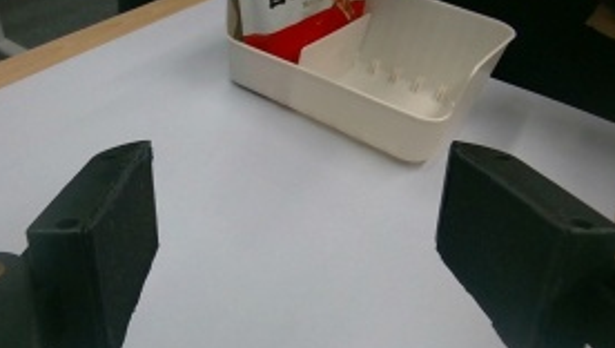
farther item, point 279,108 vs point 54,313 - point 279,108
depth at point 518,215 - 8.6 cm
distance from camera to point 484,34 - 46.3 cm
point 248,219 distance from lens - 34.3 cm
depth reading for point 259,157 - 40.0 cm
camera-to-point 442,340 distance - 29.3 cm
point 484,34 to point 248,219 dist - 28.5 cm
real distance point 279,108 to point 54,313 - 39.8 cm
